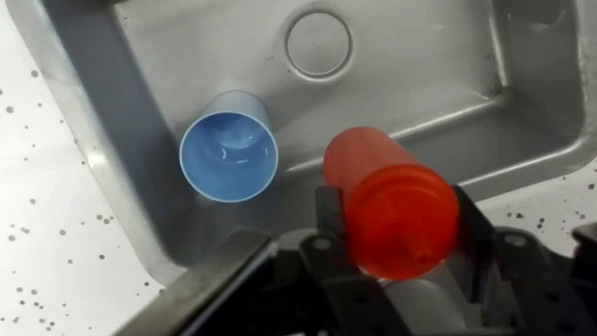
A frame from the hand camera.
Suppose the camera faces due south. Is the round drain on the east or west side of the light-blue cup?
west
In normalised coordinates running from -1 at the right edge to +1 at the left edge, is the metal sink at column 94, row 165's horizontal coordinate negative or positive?
positive
Reading the objects left to right like words in a sentence, does the light-blue cup come after or before the small red sauce bottle at column 384, row 190?
before
In standard image coordinates, where y grows downward, which of the round drain or the light-blue cup has the smaller y value?
the round drain
After applying np.flipud to the image, which would appear lower, the small red sauce bottle at column 384, row 190 or the round drain?
the round drain
